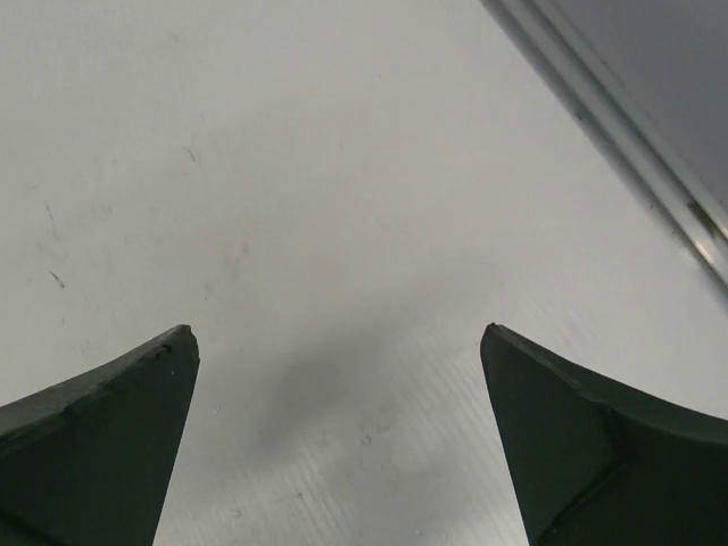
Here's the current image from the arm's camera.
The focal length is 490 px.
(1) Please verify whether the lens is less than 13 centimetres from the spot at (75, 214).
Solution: no
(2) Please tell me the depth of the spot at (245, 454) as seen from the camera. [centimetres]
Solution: 23.5
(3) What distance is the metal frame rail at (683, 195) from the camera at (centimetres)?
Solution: 26.7
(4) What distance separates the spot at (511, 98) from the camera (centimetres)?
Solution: 28.3
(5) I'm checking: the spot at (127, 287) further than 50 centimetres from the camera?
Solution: no
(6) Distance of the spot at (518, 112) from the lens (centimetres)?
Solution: 28.0
